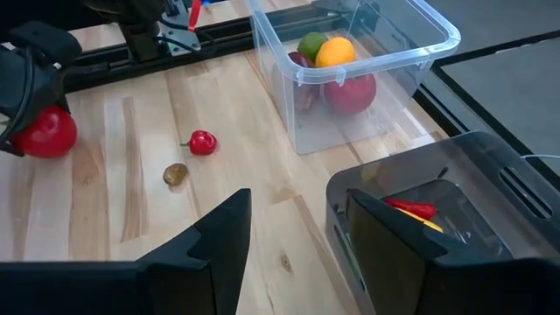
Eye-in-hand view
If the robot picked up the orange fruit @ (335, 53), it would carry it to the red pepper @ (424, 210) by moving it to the right in the frame.
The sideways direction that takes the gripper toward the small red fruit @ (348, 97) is right.
